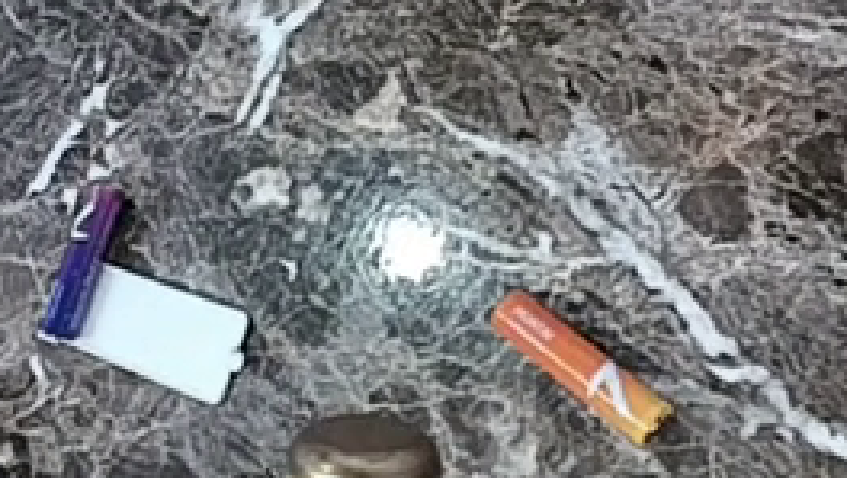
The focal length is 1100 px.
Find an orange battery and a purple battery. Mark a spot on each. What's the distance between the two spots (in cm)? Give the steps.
Orange battery: at (575, 364), depth: about 21.8 cm
Purple battery: at (91, 232), depth: about 28.1 cm
Offset in the image plane: about 11.6 cm
Depth offset = 28.1 - 21.8 = 6.3 cm
Distance = sqrt(offset in the image plane^2 + depth offset^2) = sqrt(11.6^2 + 6.3^2) = 13.2 cm
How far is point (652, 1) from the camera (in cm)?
24.6
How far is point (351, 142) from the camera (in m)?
0.268
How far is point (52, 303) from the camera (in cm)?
27.8
